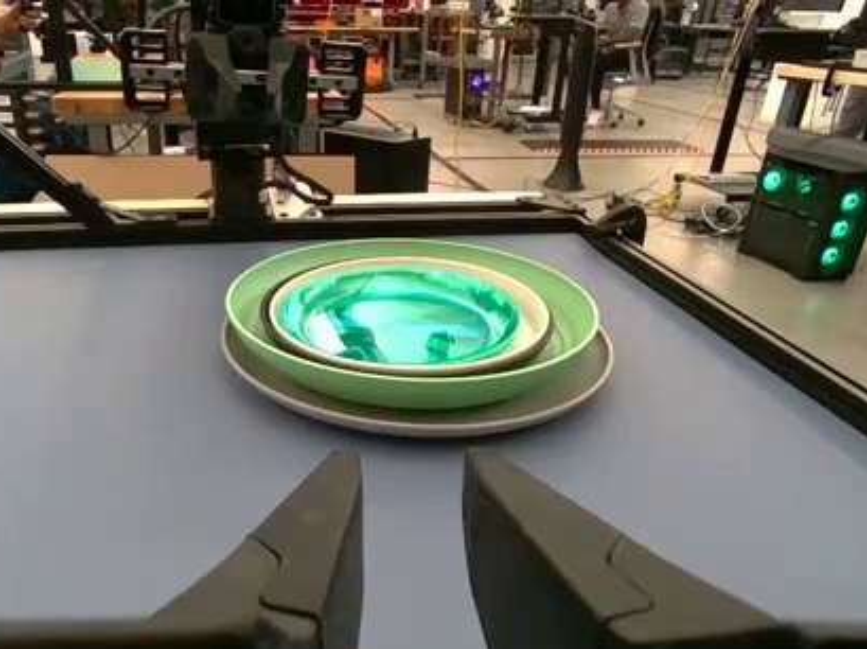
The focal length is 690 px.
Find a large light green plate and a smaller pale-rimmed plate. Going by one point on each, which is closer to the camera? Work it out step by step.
Large light green plate: at (425, 393), depth ≈ 37.3 cm
Smaller pale-rimmed plate: at (535, 314), depth ≈ 43.7 cm
Compare the depths: 37.3 < 43.7
Closer to the camera: large light green plate
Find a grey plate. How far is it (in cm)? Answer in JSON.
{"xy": [501, 416], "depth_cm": 38.2}
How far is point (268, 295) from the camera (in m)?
0.476
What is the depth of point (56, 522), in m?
0.314
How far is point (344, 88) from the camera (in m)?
0.580
